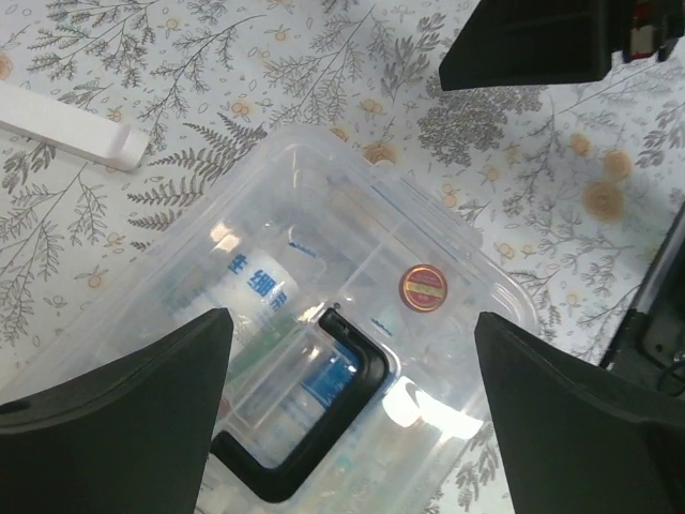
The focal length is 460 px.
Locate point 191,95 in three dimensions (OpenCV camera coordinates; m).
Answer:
(-0.122, -0.130, 0.377)

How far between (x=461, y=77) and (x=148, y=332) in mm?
185

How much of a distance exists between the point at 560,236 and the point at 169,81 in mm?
348

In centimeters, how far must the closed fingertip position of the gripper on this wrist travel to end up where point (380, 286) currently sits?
7.6

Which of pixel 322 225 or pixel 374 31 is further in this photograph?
pixel 374 31

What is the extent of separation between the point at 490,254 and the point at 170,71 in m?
0.301

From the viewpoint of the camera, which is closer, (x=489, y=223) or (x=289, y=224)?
(x=289, y=224)

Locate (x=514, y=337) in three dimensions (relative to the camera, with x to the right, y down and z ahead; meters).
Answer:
(0.044, 0.021, 0.115)

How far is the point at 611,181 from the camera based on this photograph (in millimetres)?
402

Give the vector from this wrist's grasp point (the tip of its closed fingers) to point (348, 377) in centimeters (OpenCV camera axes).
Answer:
(-0.1, 3.3, 5.5)

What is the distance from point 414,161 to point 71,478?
0.351 meters

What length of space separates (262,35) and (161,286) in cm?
27.5

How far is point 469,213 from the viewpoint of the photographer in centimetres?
37.9

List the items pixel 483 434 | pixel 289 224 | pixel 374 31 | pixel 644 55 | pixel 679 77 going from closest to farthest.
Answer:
pixel 644 55 → pixel 289 224 → pixel 483 434 → pixel 374 31 → pixel 679 77

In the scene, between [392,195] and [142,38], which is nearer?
[392,195]

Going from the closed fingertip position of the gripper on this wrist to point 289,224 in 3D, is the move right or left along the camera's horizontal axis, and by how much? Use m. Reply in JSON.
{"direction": "left", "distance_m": 0.029}

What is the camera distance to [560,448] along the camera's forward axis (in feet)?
0.284

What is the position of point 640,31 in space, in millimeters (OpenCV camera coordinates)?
(107, -81, 159)

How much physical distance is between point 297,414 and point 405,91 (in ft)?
0.988

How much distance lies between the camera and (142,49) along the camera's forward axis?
15.04 inches

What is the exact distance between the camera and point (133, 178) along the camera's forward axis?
35.6 centimetres

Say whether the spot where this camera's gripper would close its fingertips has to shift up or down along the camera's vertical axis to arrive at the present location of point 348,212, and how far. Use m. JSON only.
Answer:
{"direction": "up", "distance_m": 0.042}

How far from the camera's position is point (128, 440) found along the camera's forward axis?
0.279 ft

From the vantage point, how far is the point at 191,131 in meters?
0.370

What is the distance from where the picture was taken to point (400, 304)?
0.227 metres

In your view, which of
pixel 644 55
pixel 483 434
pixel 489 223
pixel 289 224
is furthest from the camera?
pixel 489 223

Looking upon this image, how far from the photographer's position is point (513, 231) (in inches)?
14.96
